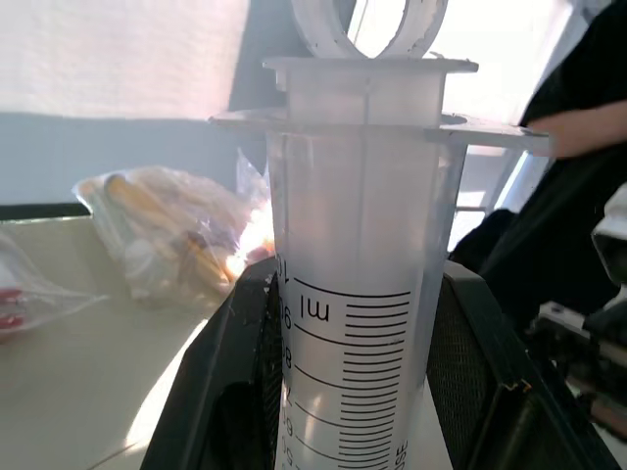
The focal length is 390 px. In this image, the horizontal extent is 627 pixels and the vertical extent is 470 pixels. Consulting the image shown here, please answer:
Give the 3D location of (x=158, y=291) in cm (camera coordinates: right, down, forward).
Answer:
(-17.3, 6.2, 43.8)

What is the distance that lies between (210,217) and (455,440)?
502 millimetres

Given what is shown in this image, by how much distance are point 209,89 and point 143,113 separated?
156 millimetres

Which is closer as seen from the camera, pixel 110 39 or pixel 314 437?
pixel 314 437

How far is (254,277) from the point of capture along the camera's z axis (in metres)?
0.083

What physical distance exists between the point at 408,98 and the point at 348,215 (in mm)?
23

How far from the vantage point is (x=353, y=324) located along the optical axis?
7.3 cm

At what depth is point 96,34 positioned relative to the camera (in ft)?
2.230

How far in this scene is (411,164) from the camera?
0.065 m

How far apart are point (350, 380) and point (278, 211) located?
37mm

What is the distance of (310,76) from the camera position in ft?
0.220

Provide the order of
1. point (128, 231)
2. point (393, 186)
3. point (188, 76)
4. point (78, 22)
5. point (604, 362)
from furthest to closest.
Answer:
1. point (188, 76)
2. point (78, 22)
3. point (128, 231)
4. point (604, 362)
5. point (393, 186)

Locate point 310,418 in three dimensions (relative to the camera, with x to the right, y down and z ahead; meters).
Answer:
(0.000, 0.041, 0.087)

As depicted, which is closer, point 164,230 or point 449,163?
point 449,163

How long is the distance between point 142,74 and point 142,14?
0.108m

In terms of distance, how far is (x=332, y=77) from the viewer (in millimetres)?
65

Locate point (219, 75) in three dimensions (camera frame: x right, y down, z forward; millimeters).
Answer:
(-205, -362, 867)

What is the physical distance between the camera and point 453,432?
71mm

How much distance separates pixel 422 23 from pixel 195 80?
0.868m

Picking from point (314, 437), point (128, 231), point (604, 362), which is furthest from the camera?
point (128, 231)

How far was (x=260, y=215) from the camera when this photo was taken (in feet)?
1.837

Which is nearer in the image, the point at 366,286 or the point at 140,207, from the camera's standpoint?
the point at 366,286

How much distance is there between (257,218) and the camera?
0.553 metres
